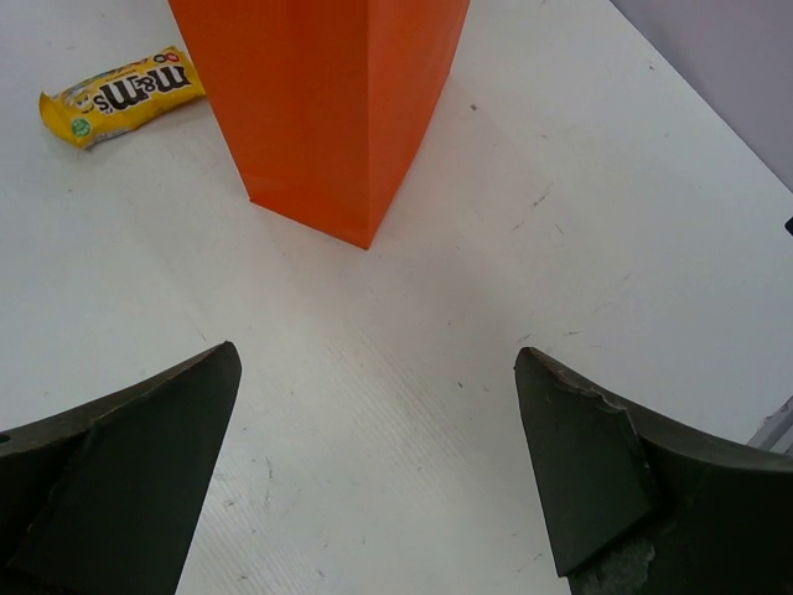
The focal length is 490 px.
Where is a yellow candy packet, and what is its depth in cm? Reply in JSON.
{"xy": [114, 102], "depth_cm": 40.4}
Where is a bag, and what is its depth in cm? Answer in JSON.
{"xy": [324, 87], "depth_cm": 24.7}
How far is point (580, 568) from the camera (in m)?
0.10
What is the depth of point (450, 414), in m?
0.39
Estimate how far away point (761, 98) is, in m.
0.47
